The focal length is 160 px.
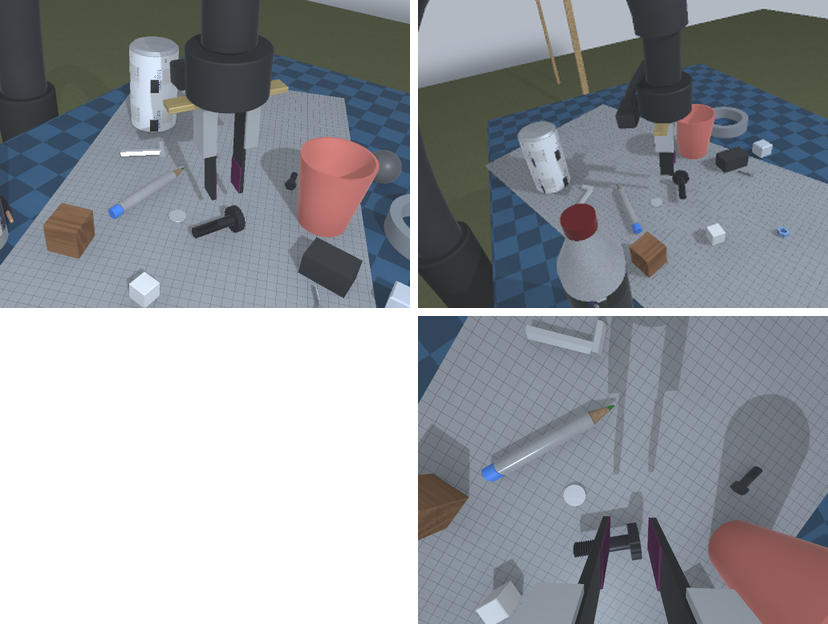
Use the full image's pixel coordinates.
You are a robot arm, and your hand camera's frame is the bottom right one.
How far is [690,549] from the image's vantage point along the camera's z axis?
6.03 inches

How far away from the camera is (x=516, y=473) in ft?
0.451

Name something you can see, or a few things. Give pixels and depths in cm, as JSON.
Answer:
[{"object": "marker", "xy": [544, 444], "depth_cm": 12.4}, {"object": "hex key", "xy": [571, 342], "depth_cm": 12.3}, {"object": "coin", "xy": [574, 495], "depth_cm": 14.0}, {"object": "bolt", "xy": [615, 543], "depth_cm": 12.8}, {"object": "block", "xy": [499, 604], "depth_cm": 12.7}, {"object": "cup", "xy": [773, 573], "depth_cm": 9.1}]

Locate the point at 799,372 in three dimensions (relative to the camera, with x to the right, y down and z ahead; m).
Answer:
(0.162, -0.089, 0.144)

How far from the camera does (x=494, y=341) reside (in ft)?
0.418

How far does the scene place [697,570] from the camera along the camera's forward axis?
0.156 meters

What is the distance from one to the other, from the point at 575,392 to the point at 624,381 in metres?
0.043

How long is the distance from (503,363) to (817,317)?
0.277 metres

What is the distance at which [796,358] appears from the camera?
0.468 ft

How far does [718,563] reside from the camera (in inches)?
5.31

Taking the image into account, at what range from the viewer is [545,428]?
0.136 m

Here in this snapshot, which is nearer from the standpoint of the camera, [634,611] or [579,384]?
[579,384]

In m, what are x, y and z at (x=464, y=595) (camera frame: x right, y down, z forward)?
(-0.146, 0.116, 0.145)

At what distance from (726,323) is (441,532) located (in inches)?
12.20

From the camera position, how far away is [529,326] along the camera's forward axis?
12.0 centimetres

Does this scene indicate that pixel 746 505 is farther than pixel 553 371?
Yes

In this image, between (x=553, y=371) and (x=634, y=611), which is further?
(x=634, y=611)
